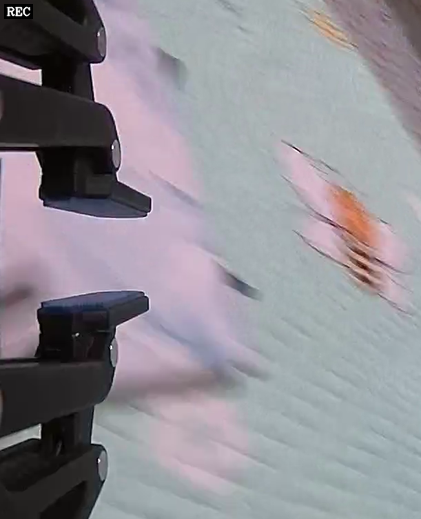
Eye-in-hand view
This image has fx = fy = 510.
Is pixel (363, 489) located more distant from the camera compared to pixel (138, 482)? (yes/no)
yes
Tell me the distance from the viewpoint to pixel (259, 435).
0.22 meters
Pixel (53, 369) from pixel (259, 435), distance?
0.16 meters
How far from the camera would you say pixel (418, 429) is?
0.32 meters
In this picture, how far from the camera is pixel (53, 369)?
0.08 meters
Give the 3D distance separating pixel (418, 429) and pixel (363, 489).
0.09 meters
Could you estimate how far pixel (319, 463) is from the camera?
0.23 meters
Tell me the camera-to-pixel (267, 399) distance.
0.23 meters
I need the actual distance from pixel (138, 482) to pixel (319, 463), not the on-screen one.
0.10 meters
